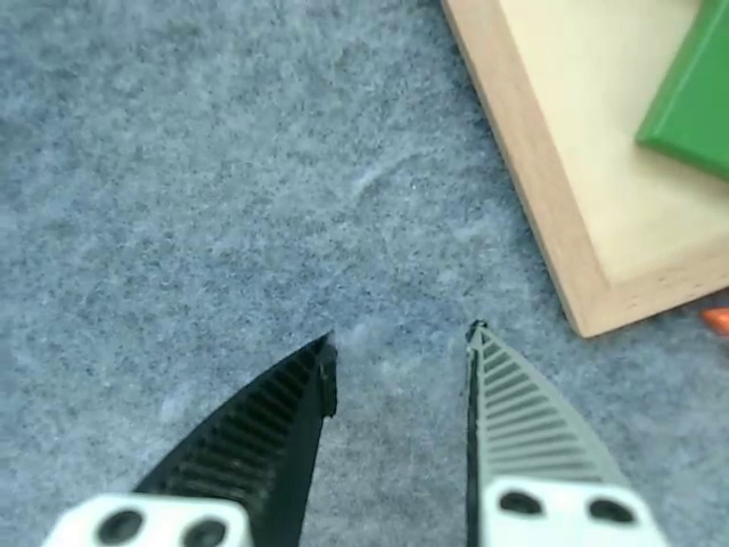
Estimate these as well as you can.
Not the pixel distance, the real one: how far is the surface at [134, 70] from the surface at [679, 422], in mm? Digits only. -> 163
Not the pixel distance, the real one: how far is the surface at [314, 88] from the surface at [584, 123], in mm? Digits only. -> 64
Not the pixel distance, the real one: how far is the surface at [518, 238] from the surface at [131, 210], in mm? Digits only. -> 100
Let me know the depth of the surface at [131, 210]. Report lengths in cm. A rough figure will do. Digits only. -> 13
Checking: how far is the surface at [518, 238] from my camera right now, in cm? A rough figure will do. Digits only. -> 13
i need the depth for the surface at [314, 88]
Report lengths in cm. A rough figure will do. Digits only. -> 12
